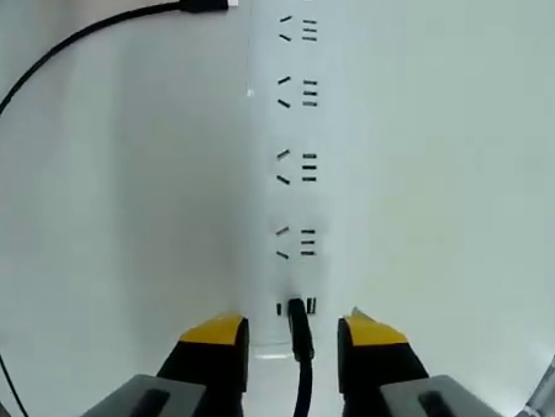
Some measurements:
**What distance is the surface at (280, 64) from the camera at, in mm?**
The depth is 132 mm.

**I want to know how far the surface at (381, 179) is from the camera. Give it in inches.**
5.8 in.

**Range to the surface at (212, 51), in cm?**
The depth is 12.8 cm.

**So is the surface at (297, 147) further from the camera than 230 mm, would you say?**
no

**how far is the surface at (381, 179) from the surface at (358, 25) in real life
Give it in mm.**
About 102 mm apart.

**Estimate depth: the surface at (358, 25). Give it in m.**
0.131 m or so.

